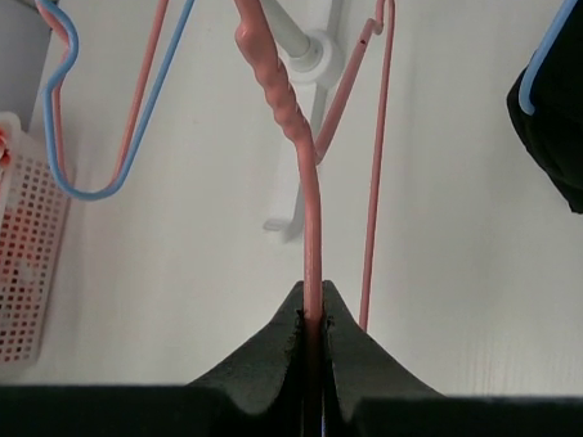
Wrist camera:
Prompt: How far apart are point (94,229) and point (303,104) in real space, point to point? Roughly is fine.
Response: ~331 millimeters.

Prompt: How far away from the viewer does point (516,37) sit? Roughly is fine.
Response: ~412 millimeters.

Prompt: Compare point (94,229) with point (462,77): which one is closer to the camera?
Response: Point (462,77).

